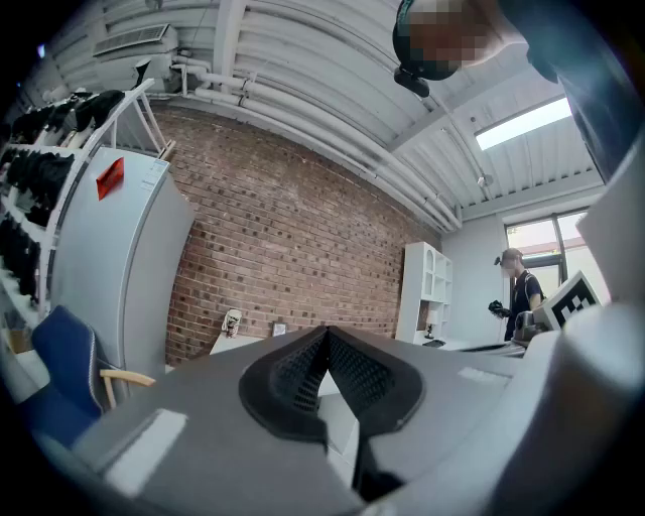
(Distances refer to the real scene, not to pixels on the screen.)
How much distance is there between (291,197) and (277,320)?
3.234 feet

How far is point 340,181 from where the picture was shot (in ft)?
4.79

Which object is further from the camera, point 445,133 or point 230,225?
point 445,133

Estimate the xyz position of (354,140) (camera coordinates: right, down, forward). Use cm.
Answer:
(28.2, -107.3, 121.6)

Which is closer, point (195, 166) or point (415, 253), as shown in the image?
point (195, 166)

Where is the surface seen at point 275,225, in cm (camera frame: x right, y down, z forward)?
(-36.9, -22.9, 112.2)

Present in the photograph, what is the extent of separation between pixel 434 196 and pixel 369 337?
214.3 centimetres

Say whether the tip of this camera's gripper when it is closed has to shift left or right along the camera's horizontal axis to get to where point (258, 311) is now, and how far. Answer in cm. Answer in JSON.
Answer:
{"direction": "left", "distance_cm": 47.3}

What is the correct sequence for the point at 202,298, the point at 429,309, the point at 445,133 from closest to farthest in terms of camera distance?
the point at 202,298, the point at 445,133, the point at 429,309

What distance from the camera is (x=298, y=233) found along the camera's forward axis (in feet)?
3.94

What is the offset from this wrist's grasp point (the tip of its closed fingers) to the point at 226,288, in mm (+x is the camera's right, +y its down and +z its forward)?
(-671, 175, 810)

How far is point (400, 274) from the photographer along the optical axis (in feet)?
5.66

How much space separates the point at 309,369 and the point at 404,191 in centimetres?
207.5

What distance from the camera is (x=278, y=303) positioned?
3.511 feet

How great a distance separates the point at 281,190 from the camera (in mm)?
1170

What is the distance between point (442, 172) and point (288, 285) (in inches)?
91.03

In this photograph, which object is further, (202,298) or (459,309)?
(459,309)

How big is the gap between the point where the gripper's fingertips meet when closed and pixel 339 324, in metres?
1.30

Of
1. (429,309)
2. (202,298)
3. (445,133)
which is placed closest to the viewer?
(202,298)

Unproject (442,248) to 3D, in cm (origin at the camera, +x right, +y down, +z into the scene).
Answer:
(210.6, -11.9, 230.4)

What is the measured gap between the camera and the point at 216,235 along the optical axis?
36.27 inches

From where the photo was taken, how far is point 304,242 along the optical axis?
3.994 feet

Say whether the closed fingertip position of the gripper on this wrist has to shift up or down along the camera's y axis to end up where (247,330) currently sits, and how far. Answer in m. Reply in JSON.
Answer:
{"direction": "down", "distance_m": 0.476}

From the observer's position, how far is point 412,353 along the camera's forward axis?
0.07 meters

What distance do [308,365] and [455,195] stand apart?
2922 mm

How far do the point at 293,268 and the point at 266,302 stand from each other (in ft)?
1.06

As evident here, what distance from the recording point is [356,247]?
1.45 m
